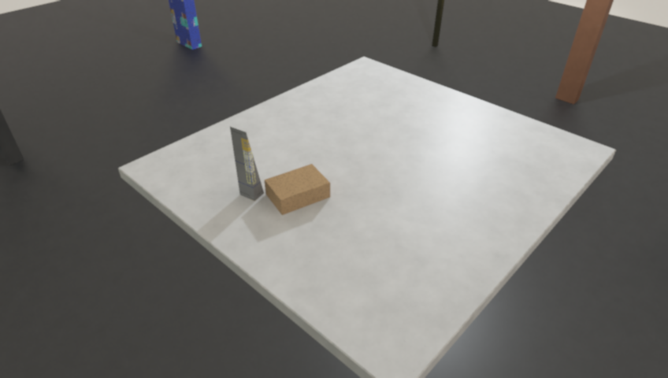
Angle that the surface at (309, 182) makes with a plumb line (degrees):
90°
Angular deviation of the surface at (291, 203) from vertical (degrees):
0°
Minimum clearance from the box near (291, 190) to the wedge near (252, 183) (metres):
0.005 meters
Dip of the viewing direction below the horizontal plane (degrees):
38°
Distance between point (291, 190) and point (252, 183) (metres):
0.083 meters
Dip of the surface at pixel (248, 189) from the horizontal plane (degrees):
90°
